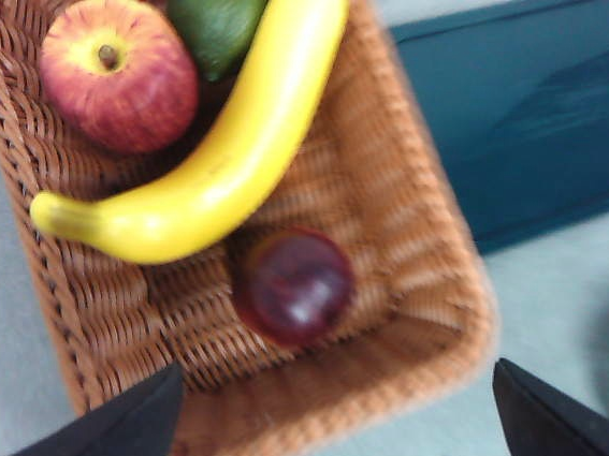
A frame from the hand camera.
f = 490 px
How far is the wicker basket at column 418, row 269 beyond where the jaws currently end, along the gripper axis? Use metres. 0.145 m
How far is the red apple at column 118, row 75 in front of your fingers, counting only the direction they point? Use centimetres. 12.9 cm
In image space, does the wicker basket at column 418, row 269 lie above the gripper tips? yes
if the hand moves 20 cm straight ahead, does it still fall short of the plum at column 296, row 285 no
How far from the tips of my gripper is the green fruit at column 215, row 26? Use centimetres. 20.5 cm
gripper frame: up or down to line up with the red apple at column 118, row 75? up
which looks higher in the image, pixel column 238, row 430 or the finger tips the finger tips
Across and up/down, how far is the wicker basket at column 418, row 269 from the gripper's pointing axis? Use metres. right 0.042 m; down 0.029 m
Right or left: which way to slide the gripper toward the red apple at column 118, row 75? left
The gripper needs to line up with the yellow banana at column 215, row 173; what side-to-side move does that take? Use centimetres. left 6.3 cm
